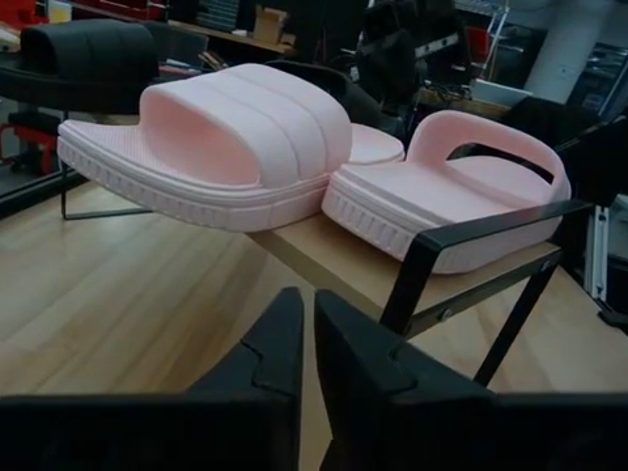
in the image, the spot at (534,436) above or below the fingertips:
Below.
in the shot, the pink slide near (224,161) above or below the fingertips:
Above.
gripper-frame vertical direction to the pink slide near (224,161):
Up.
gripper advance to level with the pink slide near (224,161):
0.101 meters.
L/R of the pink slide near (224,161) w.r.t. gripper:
Left.
